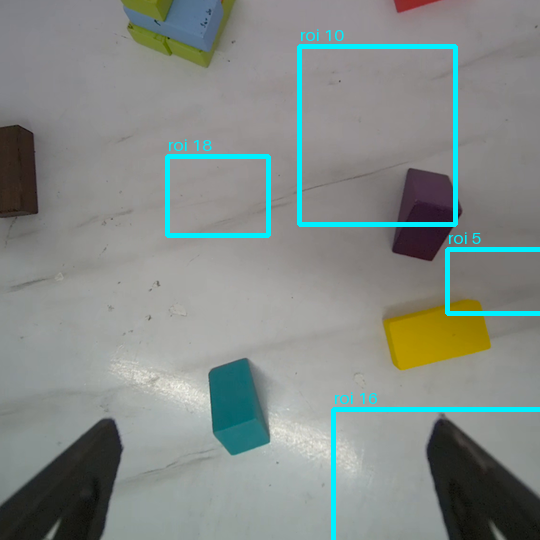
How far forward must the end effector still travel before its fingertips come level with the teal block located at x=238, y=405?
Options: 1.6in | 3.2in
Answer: 3.2in
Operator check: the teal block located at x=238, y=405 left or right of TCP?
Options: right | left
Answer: left
